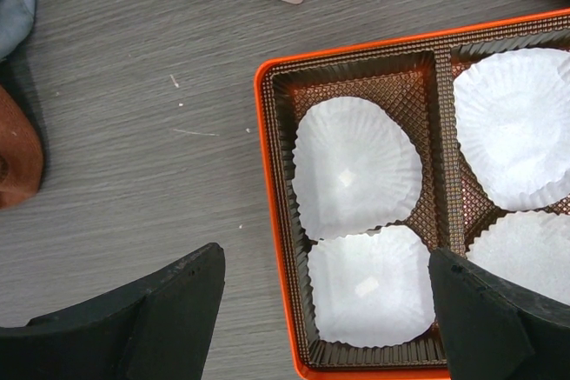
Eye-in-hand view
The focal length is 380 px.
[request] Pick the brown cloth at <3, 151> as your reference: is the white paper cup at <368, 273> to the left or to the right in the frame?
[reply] right
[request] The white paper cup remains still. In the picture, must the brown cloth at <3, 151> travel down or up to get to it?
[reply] down
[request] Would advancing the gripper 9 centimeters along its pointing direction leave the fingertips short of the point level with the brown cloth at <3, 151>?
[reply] yes
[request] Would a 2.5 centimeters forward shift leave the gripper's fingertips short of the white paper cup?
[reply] yes
